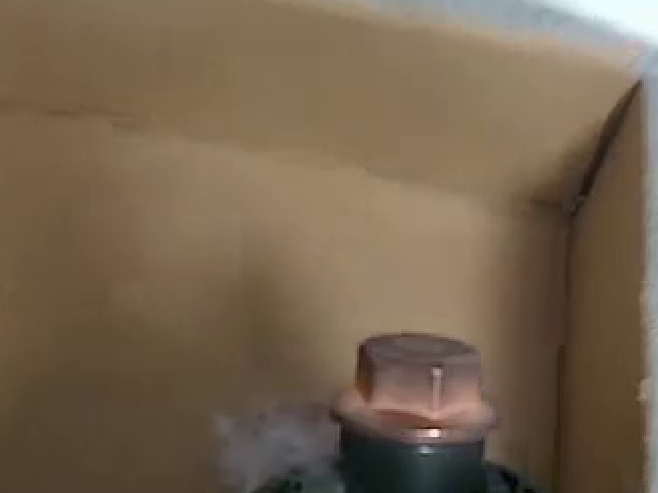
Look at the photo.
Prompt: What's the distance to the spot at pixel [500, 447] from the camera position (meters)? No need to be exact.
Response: 0.19 meters

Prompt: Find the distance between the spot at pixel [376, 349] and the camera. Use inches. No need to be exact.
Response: 4 inches

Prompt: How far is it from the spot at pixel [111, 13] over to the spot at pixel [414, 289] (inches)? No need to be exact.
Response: 3 inches

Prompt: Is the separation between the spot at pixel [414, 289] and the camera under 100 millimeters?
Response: no

